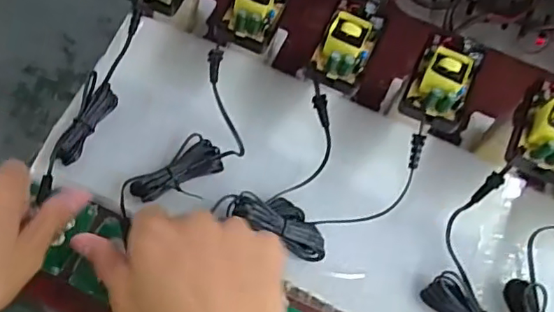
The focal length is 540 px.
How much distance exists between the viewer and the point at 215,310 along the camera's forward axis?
0.279m

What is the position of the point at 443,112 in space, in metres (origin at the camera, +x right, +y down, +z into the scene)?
(0.112, -0.029, 0.413)

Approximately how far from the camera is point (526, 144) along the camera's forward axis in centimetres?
41.6

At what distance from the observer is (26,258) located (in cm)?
31.8

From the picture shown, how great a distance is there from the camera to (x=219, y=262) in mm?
292

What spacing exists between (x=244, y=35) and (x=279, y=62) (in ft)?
0.362

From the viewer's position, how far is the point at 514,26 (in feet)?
2.259

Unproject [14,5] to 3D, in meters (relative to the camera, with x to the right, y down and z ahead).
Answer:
(-0.819, -0.470, 1.635)

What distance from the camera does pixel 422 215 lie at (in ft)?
1.468

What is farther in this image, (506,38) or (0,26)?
(0,26)

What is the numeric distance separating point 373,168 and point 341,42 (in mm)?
114

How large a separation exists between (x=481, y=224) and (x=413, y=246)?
0.181 feet

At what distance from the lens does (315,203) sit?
0.450m

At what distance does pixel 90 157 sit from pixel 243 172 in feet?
0.415

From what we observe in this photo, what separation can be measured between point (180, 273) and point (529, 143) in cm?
26.7

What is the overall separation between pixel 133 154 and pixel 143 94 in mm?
55

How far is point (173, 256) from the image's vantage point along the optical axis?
0.286m

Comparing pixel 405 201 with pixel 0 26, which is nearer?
pixel 405 201

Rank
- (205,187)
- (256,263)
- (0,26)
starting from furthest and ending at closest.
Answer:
1. (0,26)
2. (205,187)
3. (256,263)

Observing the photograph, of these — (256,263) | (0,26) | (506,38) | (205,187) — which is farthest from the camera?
(0,26)

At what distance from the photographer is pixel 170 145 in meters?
0.448

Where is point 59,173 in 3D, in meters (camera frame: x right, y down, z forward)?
(-0.171, 0.013, 0.407)

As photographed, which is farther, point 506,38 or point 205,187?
point 506,38
